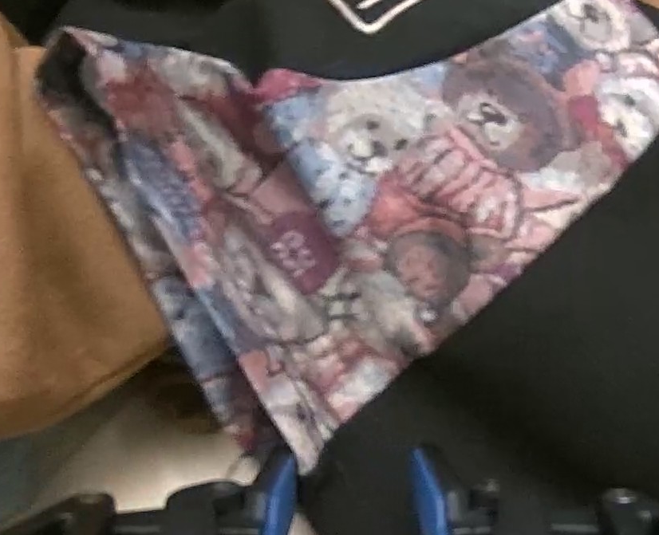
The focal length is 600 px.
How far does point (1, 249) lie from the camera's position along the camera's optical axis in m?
0.121

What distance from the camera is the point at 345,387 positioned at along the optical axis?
17.3 cm

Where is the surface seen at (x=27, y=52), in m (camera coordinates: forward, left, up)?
(0.156, 0.092, 0.068)

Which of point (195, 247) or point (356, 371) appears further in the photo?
point (356, 371)

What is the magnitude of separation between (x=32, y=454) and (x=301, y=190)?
0.114 meters

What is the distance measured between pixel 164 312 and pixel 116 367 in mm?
19

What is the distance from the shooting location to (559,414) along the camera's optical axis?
16.3 centimetres

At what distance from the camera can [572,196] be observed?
16.9 centimetres

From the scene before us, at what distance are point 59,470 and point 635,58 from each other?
0.242 m

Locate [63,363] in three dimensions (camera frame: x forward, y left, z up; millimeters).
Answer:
(130, 64, -22)

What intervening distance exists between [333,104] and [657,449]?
147 millimetres

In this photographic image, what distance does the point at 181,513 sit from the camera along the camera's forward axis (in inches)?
3.48

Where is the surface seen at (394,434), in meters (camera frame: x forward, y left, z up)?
(0.171, -0.019, -0.050)

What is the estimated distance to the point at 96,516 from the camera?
0.085m

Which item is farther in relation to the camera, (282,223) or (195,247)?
(282,223)

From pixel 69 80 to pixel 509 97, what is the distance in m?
0.132

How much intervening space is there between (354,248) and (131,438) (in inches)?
3.74

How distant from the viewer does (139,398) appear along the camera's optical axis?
190 millimetres

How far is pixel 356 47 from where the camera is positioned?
7.18 inches

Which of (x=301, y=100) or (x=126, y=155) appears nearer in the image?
(x=126, y=155)

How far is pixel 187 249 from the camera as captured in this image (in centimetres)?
15.2
